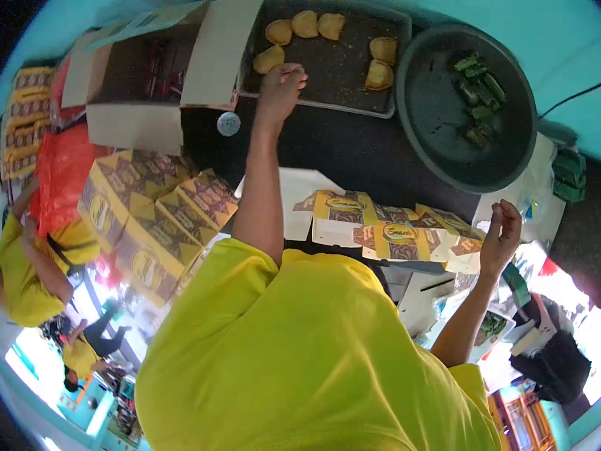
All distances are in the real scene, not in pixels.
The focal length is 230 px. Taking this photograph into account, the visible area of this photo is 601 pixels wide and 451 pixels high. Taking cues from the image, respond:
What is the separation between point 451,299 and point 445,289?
2.68 inches

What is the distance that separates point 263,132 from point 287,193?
16.25 inches

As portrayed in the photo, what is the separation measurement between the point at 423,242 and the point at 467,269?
296 millimetres

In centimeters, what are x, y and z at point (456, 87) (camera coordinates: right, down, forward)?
(37.9, -35.1, 40.2)

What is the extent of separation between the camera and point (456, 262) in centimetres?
53.8

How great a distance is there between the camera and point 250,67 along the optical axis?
0.441 m

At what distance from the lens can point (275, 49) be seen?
42.8 centimetres

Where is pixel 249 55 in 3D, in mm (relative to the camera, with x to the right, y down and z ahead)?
(-130, -402, 432)

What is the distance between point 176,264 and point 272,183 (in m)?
0.187

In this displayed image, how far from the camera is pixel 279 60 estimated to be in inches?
17.24

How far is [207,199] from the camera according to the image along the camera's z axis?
45.5cm

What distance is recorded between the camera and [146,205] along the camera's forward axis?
32.4cm

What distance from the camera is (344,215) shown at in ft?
1.326

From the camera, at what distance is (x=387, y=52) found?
0.387 meters

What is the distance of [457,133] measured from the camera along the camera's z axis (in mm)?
452

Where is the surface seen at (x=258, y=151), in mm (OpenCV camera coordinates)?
(-61, -105, 315)
